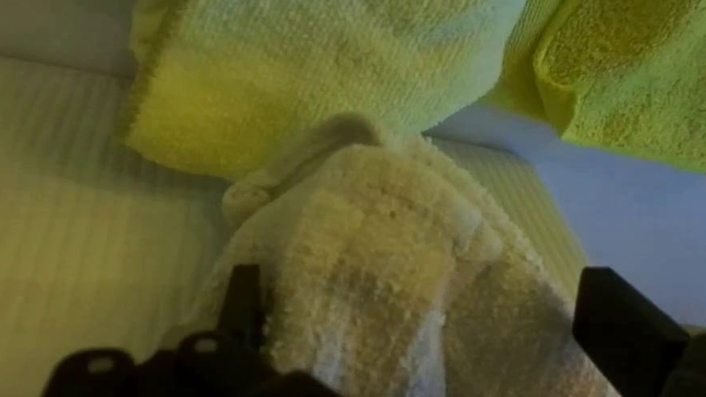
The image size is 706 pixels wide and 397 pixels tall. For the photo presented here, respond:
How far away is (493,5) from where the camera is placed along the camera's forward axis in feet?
0.628

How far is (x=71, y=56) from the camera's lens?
0.818 feet

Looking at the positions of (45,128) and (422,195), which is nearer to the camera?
(422,195)

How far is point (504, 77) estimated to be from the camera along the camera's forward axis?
273mm

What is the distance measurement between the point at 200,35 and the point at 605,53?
0.175 m

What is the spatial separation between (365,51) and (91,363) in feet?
0.406

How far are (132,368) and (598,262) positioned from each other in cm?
36.6

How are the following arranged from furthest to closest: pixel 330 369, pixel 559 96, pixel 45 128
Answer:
pixel 559 96 > pixel 45 128 > pixel 330 369

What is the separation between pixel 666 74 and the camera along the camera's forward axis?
27.8 cm

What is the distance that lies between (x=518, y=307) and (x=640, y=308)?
3.0cm

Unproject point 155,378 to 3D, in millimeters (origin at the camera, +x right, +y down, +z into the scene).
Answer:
(-38, 35, 110)

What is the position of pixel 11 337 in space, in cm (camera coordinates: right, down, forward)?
(-9.4, 3.8, 15.5)

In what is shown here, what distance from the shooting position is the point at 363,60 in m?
0.188

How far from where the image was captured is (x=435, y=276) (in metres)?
0.152

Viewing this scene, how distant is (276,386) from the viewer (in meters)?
0.094

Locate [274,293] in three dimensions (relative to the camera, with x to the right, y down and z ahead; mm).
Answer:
(-19, 24, 144)

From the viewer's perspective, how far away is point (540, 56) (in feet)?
0.859

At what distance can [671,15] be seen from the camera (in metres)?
0.247

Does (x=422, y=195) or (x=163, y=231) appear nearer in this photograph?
(x=422, y=195)

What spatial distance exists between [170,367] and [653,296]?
0.425m

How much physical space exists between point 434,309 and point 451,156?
161 mm

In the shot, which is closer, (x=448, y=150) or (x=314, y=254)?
(x=314, y=254)

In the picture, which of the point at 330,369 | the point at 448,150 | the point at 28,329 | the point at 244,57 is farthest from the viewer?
the point at 448,150
